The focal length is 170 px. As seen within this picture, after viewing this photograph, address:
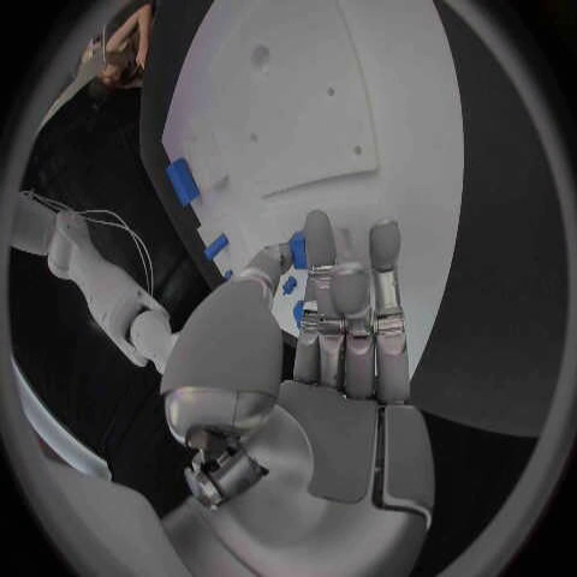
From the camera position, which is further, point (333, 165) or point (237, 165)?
point (237, 165)

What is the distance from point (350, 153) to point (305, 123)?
0.105 ft

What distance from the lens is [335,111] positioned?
6.7cm

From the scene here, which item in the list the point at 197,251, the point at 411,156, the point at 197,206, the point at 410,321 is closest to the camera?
the point at 411,156

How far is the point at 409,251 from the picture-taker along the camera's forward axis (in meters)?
0.094

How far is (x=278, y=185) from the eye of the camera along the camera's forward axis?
0.121 m

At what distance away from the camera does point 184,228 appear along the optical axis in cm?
42.3

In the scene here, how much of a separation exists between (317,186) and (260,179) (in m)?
0.053

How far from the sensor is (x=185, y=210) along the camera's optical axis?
33.0 centimetres

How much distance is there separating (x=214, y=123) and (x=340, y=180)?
0.137 metres

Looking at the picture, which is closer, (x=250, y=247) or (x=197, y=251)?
(x=250, y=247)

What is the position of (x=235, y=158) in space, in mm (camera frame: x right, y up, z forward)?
(-56, 104, 136)

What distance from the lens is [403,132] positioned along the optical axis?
59 millimetres

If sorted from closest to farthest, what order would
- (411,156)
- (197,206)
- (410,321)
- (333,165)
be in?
1. (411,156)
2. (333,165)
3. (410,321)
4. (197,206)

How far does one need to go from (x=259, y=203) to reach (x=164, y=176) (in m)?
0.380

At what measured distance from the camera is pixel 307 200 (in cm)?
12.1

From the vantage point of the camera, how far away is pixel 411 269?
9.9 centimetres

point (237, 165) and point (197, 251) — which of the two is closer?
point (237, 165)

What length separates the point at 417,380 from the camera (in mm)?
170

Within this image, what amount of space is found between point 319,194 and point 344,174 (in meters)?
0.024

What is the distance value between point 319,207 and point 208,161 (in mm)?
128

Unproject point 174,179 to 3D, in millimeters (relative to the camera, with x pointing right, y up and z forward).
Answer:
(-176, 131, 186)

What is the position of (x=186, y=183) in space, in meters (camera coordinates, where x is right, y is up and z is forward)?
(-0.160, 0.129, 0.197)
